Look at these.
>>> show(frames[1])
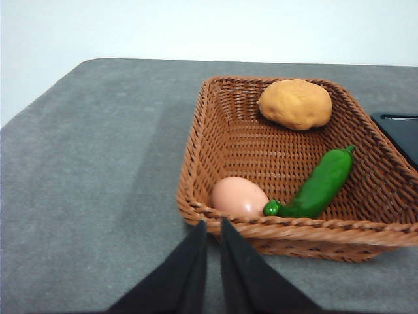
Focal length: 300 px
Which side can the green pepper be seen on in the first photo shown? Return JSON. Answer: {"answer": "right"}
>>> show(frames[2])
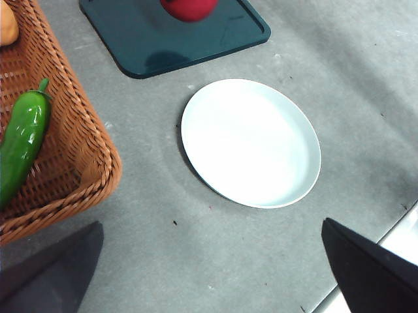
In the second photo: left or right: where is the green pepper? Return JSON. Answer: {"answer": "left"}
